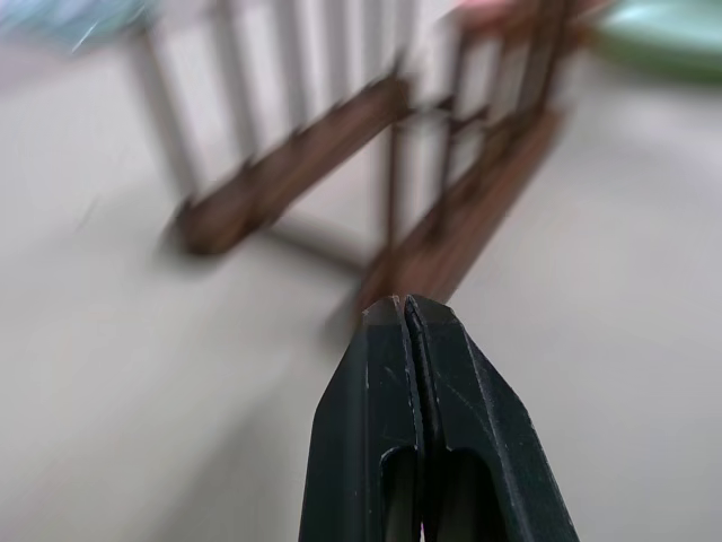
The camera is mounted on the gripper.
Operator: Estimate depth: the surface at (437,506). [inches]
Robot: Around 2.5 inches.
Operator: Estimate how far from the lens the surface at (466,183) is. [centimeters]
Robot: Maybe 20.7 centimeters.
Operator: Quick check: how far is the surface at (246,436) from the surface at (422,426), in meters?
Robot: ~0.092 meters
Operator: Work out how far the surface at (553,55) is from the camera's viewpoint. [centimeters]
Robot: That's 23.3 centimeters.
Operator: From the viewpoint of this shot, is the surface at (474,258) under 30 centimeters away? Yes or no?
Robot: Yes
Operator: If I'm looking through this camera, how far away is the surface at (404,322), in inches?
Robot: Roughly 3.2 inches from the viewpoint.
